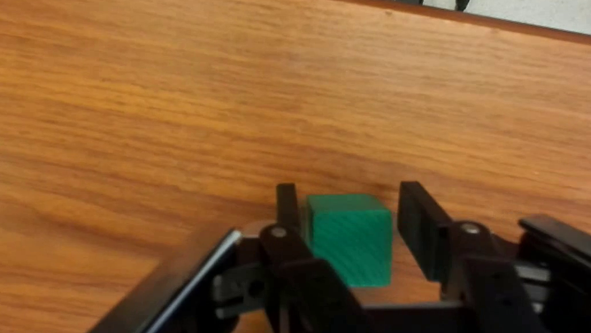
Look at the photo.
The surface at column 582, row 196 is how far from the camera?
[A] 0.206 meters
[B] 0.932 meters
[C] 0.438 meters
[A] 0.206 meters
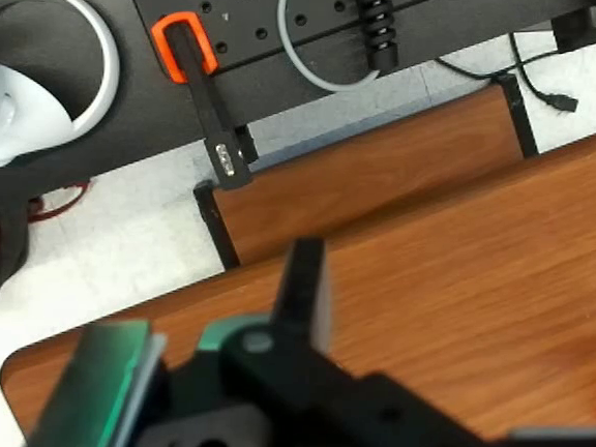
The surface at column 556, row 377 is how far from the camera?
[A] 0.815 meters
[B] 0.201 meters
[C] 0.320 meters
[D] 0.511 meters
[D] 0.511 meters
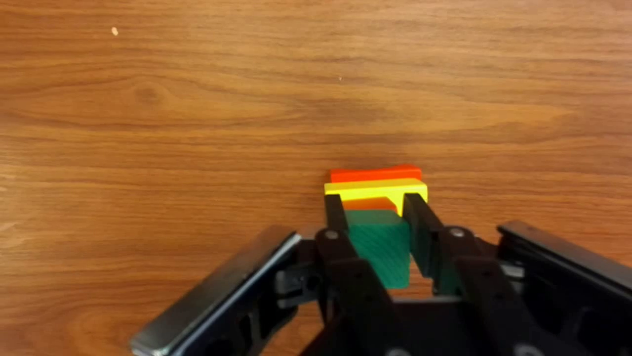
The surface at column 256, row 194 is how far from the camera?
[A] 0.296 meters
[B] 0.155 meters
[A] 0.296 meters
